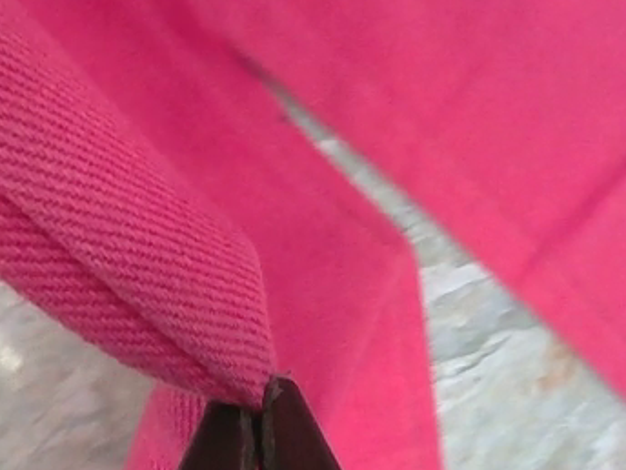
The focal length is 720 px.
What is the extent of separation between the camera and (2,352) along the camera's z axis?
9.29 inches

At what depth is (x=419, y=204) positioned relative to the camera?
286mm

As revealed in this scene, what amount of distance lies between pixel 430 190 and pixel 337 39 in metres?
0.073

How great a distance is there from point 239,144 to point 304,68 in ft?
0.117

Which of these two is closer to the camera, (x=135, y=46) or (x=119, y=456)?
(x=135, y=46)

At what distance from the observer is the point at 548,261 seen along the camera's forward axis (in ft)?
1.054

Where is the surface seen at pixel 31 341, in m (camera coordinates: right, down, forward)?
(-0.095, 0.036, 0.239)

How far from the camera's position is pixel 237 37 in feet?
0.784

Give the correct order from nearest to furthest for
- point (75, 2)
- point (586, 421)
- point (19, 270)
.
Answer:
point (19, 270) → point (75, 2) → point (586, 421)

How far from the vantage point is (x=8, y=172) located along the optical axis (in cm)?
8.1

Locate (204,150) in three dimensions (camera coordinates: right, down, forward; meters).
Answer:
(-0.038, -0.030, 0.250)

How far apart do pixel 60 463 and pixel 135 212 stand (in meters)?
0.197

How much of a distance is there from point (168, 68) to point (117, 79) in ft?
0.058

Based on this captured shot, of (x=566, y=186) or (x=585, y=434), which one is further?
(x=585, y=434)

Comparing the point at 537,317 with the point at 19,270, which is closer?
the point at 19,270

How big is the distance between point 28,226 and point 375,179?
0.200m

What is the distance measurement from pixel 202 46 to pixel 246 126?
32 millimetres

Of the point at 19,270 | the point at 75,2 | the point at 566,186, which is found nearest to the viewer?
the point at 19,270

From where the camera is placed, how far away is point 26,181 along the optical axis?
0.083 m

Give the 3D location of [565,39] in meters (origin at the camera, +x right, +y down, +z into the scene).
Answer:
(0.101, -0.079, 0.292)

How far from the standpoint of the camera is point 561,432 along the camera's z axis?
35.3cm

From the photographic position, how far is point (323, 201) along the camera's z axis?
0.889 ft

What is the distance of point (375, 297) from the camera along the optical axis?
0.947 feet
